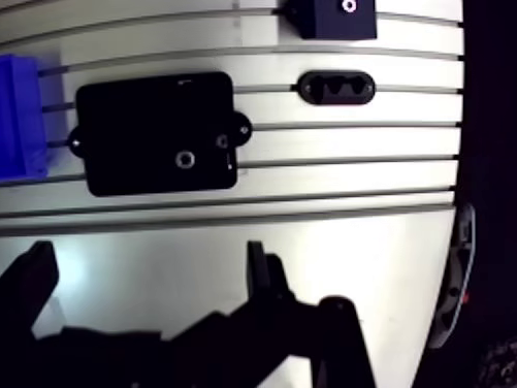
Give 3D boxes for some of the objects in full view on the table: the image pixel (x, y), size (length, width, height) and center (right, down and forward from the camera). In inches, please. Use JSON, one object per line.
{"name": "black oval holder", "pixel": [315, 87], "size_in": [4.1, 1.7, 1.3], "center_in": [4.1, -5.3, 19.1]}
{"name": "black oval holder", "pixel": [181, 132], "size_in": [9.1, 5.9, 0.6], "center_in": [-5.1, -2.9, 19.3]}

